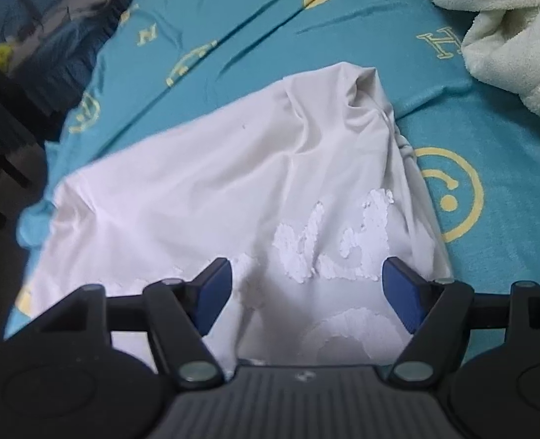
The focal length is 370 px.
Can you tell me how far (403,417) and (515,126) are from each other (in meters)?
0.28

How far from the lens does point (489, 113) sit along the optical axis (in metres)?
0.25

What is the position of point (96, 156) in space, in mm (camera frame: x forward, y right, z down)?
(407, -211, -71)

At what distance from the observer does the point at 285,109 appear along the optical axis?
24.2 cm

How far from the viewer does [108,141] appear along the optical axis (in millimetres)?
408

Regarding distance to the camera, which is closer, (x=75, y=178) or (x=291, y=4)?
(x=75, y=178)

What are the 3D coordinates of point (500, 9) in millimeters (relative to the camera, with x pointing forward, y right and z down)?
(200, 168, -152)

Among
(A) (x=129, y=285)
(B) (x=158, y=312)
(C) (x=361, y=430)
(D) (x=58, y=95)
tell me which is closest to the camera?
(C) (x=361, y=430)

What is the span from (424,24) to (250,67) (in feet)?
0.64

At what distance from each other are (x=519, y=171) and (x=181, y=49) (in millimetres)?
434

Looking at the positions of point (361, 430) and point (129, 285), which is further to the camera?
point (129, 285)

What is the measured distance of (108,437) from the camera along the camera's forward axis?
4.3 cm

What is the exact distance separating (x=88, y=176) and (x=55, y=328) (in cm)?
27.6

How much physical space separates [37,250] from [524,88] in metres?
0.51

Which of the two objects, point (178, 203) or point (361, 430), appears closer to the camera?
point (361, 430)

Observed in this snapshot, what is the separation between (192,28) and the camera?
1.595 ft

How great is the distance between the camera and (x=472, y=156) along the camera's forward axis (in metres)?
0.23

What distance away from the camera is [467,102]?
263mm

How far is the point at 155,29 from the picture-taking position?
1.787 feet

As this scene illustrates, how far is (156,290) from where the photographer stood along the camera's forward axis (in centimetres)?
9.4

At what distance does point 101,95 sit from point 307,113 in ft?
1.30

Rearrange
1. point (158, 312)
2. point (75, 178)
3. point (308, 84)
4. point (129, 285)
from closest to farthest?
1. point (158, 312)
2. point (308, 84)
3. point (129, 285)
4. point (75, 178)

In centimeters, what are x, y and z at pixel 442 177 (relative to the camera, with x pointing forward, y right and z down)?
(23.2, 11.7, -2.7)
